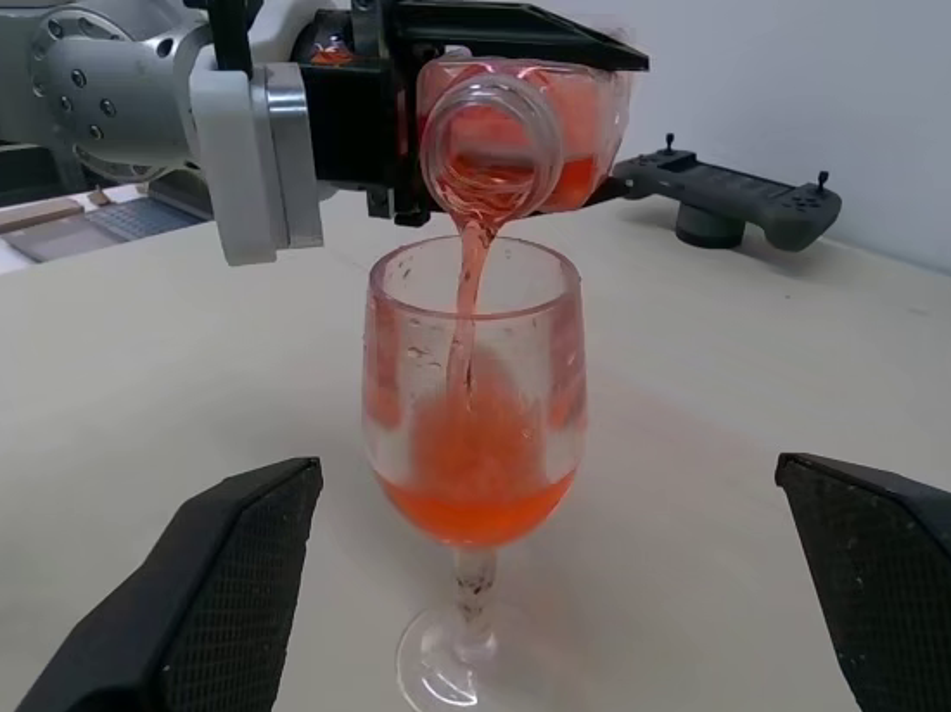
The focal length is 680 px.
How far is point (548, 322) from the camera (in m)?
0.170
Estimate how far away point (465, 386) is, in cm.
17.3
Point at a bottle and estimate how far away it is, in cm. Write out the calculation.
Location: (519, 133)
Edges: (518, 216), (525, 59)
Apparent size = sqrt((525 - 518)**2 + (216 - 59)**2) = 157 px
Physical size ~ 4.1 cm
Distance = focal length * physical size / apparent size = 680 * 4.1 / 157 = 17.8 cm
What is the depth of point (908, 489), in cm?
7.8
